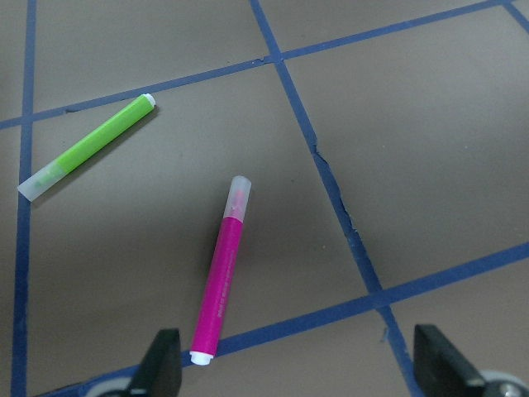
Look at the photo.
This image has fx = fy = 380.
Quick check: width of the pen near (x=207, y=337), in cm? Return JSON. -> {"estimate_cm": 1.6}
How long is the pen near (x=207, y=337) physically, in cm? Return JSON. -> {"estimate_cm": 13.4}
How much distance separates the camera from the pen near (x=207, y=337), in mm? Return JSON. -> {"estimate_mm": 242}
